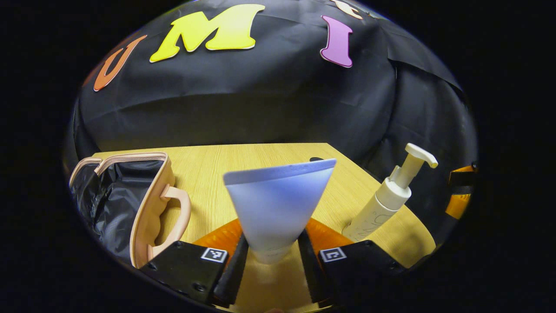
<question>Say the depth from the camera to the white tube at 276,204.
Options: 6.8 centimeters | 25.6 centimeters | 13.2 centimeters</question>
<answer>6.8 centimeters</answer>
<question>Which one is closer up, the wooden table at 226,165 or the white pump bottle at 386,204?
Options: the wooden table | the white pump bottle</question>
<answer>the white pump bottle</answer>
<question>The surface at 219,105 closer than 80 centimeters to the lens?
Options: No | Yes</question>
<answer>Yes</answer>
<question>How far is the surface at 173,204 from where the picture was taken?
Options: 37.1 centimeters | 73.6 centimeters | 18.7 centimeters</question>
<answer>18.7 centimeters</answer>
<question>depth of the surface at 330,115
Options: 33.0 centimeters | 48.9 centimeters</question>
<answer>48.9 centimeters</answer>
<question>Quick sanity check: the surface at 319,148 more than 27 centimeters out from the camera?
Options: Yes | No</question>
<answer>Yes</answer>
